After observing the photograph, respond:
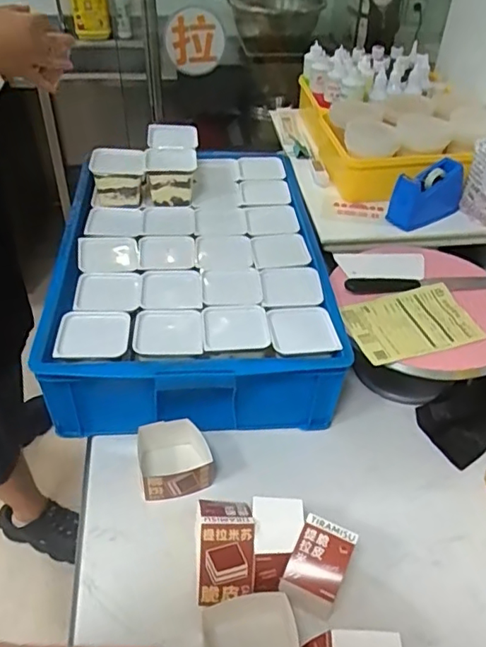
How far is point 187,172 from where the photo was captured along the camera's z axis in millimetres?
953

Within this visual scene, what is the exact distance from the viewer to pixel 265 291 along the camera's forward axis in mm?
815

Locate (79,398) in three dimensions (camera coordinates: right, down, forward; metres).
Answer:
(-0.215, 0.098, 0.719)

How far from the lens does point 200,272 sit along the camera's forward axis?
0.859m

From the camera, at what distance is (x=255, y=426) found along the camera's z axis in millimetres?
807

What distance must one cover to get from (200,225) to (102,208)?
0.582 feet

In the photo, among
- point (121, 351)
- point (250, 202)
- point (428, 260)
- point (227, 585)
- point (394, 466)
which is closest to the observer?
point (227, 585)

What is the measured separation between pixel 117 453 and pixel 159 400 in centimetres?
12.6

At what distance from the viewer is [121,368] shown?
69.7 cm

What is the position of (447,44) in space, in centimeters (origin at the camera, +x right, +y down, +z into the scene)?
(45.4, -61.8, 124.7)

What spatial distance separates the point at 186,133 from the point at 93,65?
172.9 centimetres

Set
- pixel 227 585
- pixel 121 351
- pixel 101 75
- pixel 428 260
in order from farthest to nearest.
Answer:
pixel 101 75, pixel 428 260, pixel 121 351, pixel 227 585

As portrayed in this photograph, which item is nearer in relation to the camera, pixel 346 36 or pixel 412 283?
pixel 412 283

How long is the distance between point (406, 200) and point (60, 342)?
62.1cm

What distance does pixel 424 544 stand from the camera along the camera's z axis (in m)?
0.692

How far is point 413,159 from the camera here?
102.2 centimetres

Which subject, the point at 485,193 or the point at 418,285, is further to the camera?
the point at 485,193

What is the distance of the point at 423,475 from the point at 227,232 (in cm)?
49.7

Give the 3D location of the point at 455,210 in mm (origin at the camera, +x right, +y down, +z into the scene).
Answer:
(385, -203, 1003)

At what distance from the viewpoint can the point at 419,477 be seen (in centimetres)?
77.6

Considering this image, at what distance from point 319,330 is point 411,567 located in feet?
1.063

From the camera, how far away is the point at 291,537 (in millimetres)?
612

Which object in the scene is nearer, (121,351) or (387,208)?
(121,351)
